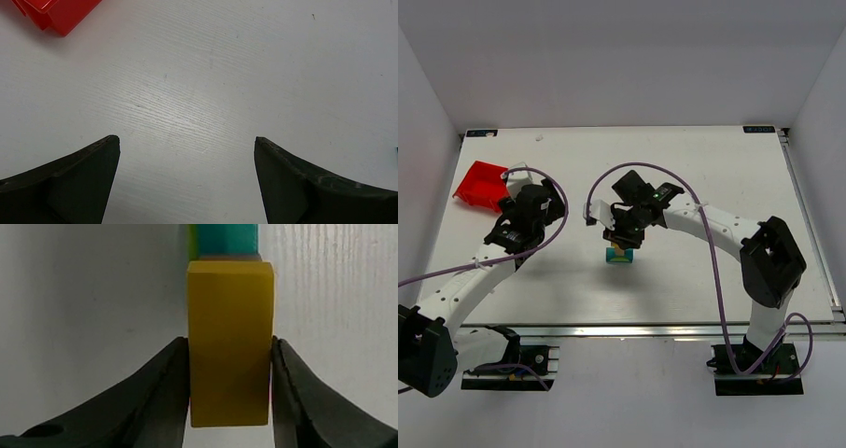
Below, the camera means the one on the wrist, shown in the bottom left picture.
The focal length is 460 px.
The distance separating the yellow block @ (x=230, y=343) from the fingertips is 0.7 centimetres.
